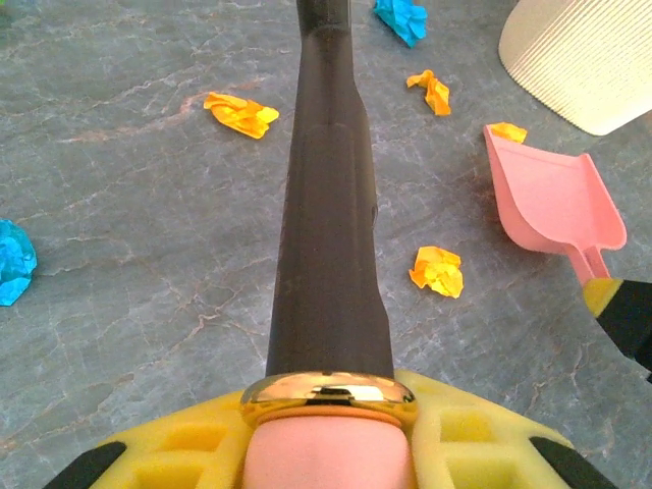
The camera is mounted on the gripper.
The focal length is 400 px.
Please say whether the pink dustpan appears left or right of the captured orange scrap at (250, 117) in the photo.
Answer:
Right
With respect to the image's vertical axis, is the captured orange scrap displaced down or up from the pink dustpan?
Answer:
Up
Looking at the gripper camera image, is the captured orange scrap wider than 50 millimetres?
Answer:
No
